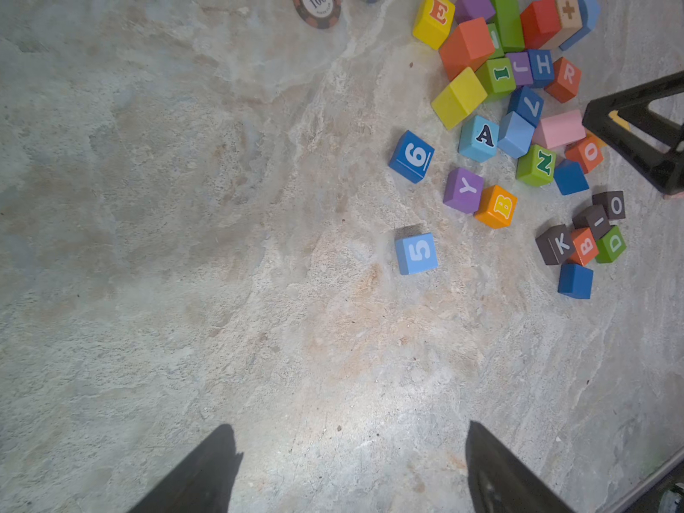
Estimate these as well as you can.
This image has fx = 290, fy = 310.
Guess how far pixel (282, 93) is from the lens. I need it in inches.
9.1
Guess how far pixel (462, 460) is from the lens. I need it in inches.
10.1
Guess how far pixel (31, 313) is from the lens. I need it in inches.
7.1
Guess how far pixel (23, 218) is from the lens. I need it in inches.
7.2
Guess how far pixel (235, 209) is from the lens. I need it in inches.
8.5
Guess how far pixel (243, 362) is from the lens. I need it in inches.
8.3
